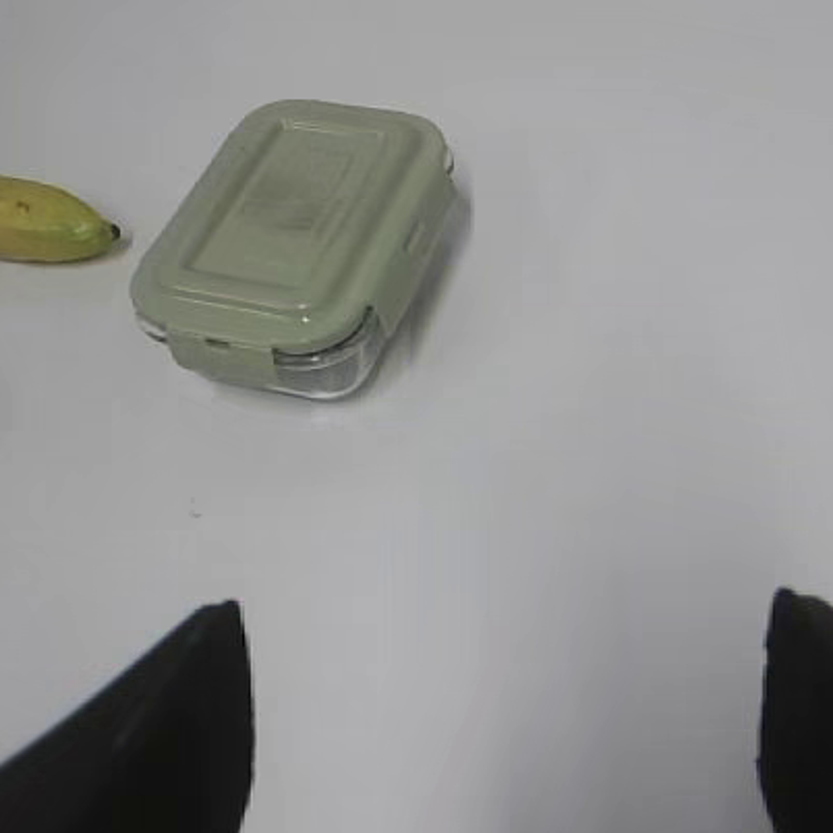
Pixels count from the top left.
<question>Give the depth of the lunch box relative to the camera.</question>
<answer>40.5 centimetres from the camera.</answer>
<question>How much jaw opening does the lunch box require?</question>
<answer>Best guess: 10.9 centimetres.</answer>
